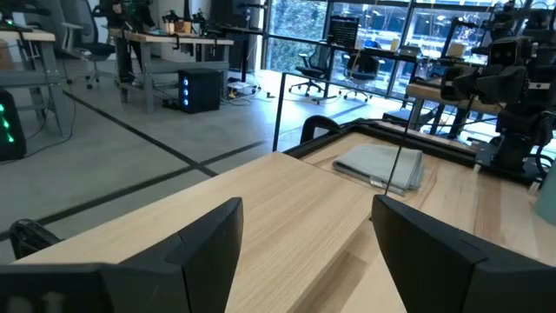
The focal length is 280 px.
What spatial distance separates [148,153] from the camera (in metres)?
2.299

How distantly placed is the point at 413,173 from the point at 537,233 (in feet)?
0.660

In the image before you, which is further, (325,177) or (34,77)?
(34,77)

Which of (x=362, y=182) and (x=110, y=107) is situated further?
(x=110, y=107)

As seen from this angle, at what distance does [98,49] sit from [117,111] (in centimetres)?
150.5

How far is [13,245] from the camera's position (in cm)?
29.4

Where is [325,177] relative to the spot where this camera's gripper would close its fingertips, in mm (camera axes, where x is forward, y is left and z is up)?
(323, -58, -9)

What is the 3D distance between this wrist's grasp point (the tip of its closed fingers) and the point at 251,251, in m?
0.181

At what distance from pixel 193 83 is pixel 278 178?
10.507ft

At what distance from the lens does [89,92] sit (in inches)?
142.54

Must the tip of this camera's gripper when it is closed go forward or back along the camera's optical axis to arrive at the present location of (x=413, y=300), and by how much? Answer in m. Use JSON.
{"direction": "back", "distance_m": 0.031}

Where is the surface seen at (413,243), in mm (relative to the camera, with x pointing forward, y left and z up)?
(79, -37, -23)

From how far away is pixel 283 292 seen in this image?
0.229m

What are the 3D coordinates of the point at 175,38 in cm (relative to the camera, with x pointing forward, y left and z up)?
(288.3, 108.2, 124.5)

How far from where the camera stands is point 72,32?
3.828 meters

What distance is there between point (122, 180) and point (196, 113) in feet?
5.384

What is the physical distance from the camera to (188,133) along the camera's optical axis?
9.152 ft

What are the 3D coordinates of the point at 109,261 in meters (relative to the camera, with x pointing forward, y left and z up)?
(0.242, 0.148, -0.088)

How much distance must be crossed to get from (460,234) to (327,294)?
9.44 inches

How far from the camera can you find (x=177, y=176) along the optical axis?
203.4 centimetres

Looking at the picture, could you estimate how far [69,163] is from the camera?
6.629ft

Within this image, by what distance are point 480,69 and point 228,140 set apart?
2.414m

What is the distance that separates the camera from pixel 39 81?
239.9cm

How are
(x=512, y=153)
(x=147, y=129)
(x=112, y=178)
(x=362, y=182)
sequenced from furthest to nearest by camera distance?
(x=147, y=129) → (x=112, y=178) → (x=512, y=153) → (x=362, y=182)

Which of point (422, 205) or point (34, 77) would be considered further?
point (34, 77)

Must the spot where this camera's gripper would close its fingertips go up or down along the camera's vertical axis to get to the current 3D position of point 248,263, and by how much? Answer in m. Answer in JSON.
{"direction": "down", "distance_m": 0.076}

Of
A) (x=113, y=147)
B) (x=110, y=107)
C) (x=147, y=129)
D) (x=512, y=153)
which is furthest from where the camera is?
(x=110, y=107)
